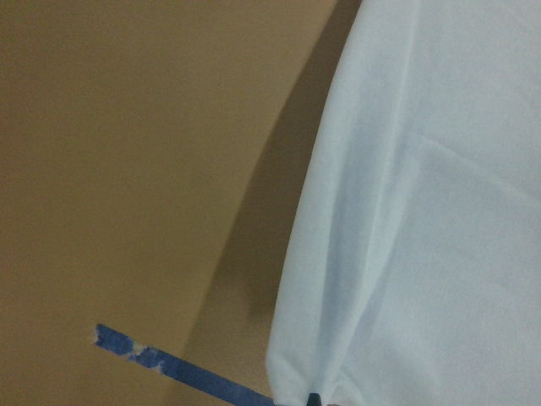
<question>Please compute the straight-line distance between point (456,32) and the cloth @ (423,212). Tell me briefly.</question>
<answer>approx 9.7 cm</answer>
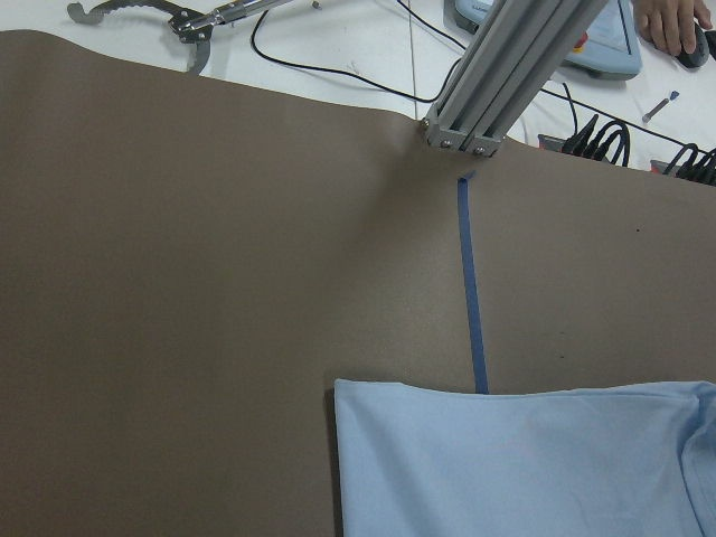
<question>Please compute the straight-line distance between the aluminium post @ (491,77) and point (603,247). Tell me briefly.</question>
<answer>approx 19.1 cm</answer>
